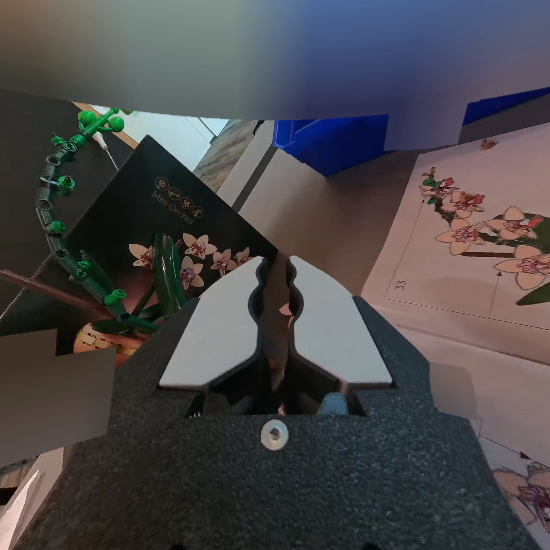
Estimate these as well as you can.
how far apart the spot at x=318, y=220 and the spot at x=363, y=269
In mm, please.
roughly 109 mm
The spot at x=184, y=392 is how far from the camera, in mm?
roughly 62 mm
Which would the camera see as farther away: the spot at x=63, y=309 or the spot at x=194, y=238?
the spot at x=194, y=238
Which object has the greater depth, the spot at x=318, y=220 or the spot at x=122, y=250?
the spot at x=318, y=220
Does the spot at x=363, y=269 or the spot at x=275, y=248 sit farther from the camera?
the spot at x=275, y=248
